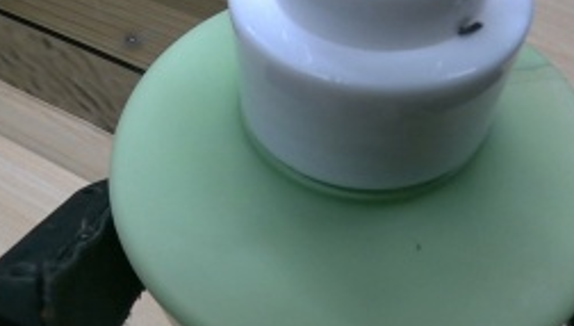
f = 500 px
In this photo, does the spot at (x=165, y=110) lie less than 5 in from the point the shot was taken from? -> yes
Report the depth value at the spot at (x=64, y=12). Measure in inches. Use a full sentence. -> The spot at (x=64, y=12) has a depth from the camera of 15.5 in.
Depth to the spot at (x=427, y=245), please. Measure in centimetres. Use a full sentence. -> Seen from the camera, the spot at (x=427, y=245) lies at a depth of 6.1 cm.
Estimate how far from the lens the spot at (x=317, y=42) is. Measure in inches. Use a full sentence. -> From where the picture was taken, the spot at (x=317, y=42) is about 2.0 in away.
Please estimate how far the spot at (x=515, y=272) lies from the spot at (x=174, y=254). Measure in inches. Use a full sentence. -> In the real scene, the spot at (x=515, y=272) and the spot at (x=174, y=254) are separated by 1.7 in, point to point.
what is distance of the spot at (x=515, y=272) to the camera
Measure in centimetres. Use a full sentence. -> The camera is separated from the spot at (x=515, y=272) by 6.0 cm.
